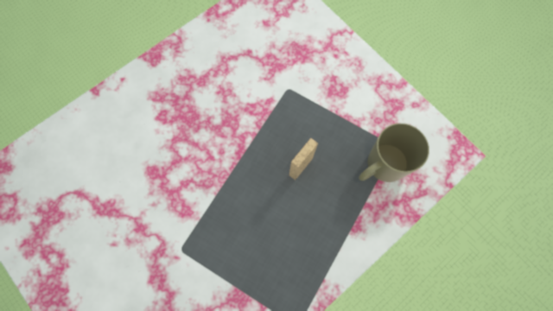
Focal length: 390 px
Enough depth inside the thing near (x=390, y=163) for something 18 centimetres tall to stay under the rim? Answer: no
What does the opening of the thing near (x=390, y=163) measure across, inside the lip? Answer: roughly 8 centimetres
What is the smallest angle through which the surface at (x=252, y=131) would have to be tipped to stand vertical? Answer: roughly 90 degrees
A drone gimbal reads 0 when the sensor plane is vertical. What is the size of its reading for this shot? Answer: roughly 72 degrees
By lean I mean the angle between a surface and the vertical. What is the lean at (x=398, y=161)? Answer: roughly 90 degrees
